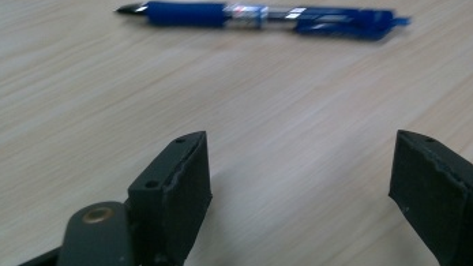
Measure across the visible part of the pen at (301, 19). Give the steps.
Physical size ~ 14.9 cm
Endpoints: (116, 11), (406, 25)
Size in pixels = sqrt((406 - 116)**2 + (25 - 11)**2) = 290 px
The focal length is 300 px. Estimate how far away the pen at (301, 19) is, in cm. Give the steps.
Depth = focal length * physical size / size in pixels = 300 * 14.9 / 290 = 15.4 cm
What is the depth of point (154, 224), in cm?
6.5
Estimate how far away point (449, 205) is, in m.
0.070
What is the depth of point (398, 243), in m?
0.111
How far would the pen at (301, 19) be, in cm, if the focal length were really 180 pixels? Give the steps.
Depth = focal length * physical size / size in pixels = 180 * 14.9 / 290 = 9.2 cm
